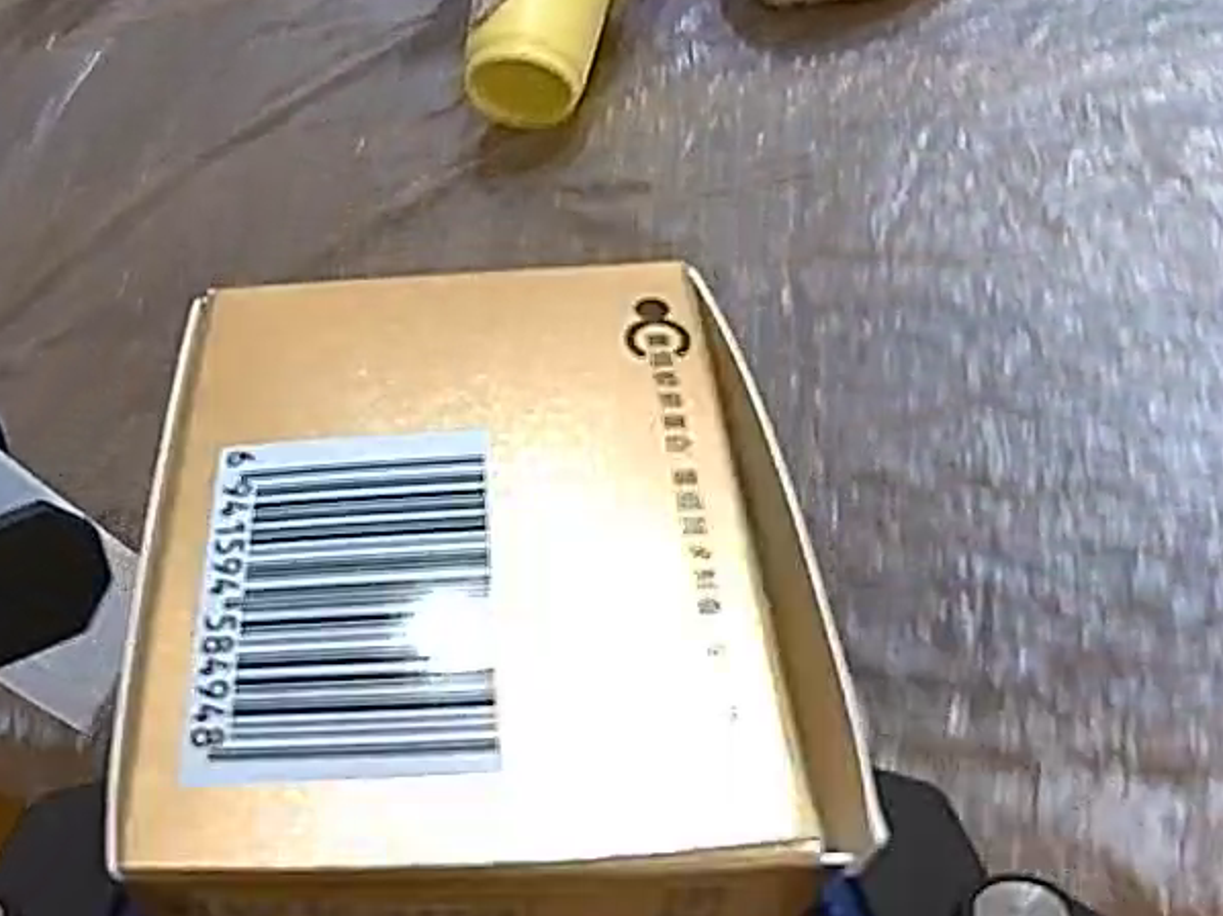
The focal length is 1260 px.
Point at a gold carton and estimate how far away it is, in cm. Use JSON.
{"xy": [487, 761], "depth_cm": 7.3}
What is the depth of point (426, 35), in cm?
30.3
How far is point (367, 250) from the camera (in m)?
0.26
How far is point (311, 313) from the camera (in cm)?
10.2
